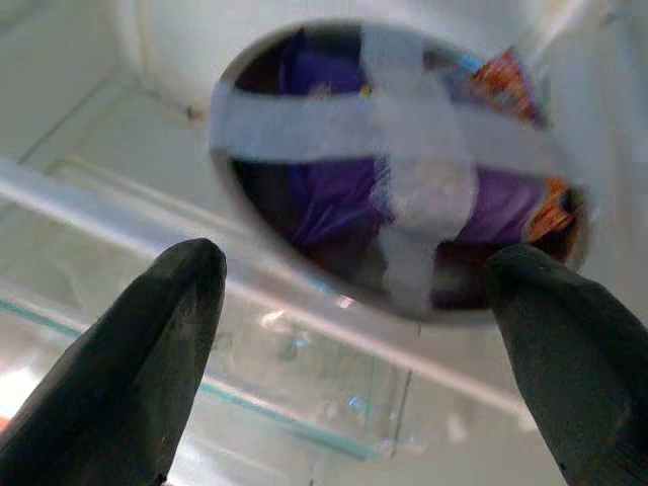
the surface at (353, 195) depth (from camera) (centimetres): 13.6
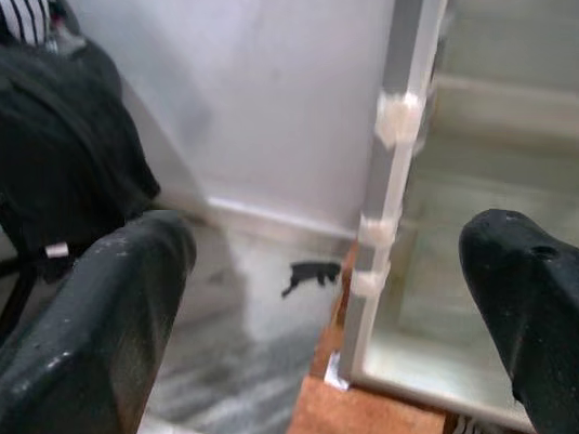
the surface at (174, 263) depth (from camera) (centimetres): 9.0
